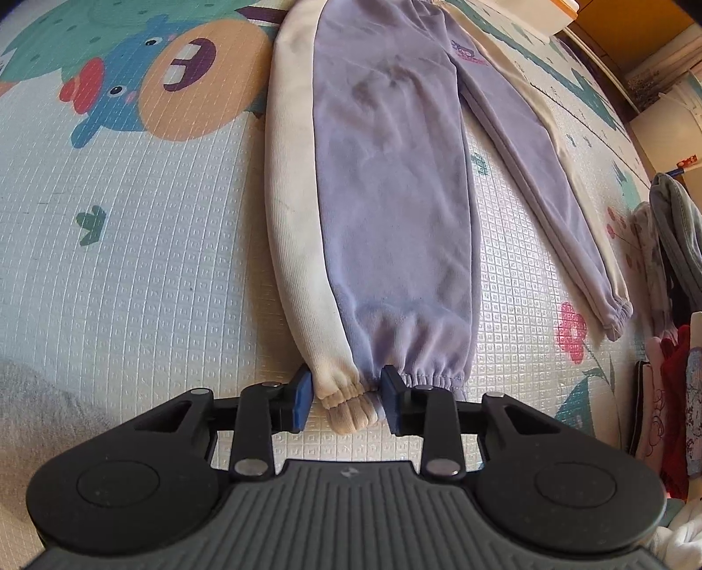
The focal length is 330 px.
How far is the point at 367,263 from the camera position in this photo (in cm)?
19.3

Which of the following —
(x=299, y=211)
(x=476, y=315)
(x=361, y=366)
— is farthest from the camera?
(x=476, y=315)

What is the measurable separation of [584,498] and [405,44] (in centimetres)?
37.0

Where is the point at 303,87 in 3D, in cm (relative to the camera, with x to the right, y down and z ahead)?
(-3.2, -15.4, 20.3)

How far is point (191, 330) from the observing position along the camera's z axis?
0.154 meters

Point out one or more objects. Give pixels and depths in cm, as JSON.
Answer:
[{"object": "play mat", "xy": [154, 246], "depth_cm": 15.6}]

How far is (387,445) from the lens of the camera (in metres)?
0.175

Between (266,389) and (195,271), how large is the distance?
0.315ft

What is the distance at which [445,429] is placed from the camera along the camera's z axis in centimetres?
7.1

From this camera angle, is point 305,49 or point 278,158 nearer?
point 278,158

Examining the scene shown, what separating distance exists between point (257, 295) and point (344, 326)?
49mm

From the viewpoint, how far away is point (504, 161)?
28.0 cm

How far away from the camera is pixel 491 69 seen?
33.2 centimetres

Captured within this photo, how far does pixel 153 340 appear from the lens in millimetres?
145

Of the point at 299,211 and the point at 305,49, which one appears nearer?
the point at 299,211

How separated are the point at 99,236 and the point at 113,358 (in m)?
0.070

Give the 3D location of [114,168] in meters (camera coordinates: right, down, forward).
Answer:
(-0.146, -0.081, 0.155)

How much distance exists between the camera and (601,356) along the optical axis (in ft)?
0.903
